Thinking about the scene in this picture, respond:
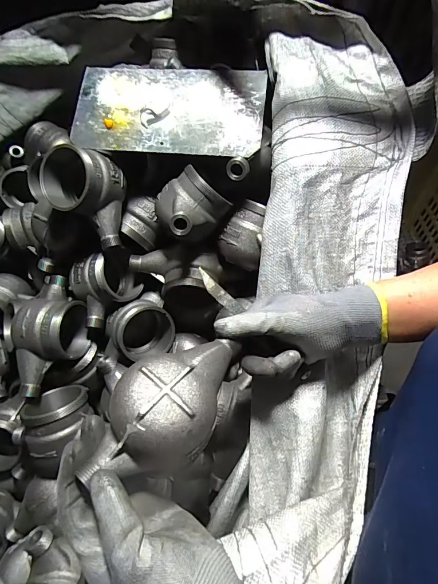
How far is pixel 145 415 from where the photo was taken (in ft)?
0.84

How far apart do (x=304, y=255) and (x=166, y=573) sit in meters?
0.30

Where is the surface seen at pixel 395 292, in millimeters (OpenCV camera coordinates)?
(168, 0, 335)

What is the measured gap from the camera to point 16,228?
22.48 inches

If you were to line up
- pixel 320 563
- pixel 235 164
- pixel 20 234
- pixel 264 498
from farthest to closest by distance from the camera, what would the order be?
1. pixel 20 234
2. pixel 235 164
3. pixel 264 498
4. pixel 320 563

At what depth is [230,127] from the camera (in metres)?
0.44

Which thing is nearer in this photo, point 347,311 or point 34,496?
point 347,311

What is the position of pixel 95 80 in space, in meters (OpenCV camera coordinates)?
(-0.163, -0.280, 0.465)

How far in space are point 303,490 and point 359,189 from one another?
1.069ft

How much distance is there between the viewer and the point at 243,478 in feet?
1.30

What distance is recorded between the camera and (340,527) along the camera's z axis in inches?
13.03

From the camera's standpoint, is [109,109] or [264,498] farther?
[109,109]

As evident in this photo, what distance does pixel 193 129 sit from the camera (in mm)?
438

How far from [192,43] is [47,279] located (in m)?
0.47

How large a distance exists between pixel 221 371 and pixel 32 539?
1.003 feet

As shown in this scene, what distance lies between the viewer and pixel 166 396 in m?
0.27

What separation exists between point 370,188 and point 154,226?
0.944ft

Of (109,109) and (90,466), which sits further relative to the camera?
(109,109)

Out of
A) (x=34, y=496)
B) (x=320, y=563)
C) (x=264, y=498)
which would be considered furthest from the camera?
(x=34, y=496)

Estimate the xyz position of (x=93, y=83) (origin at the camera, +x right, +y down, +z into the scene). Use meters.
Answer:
(-0.166, -0.275, 0.464)

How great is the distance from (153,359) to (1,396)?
455 millimetres

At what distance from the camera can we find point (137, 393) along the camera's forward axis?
0.27 meters

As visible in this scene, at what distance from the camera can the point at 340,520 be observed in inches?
13.23
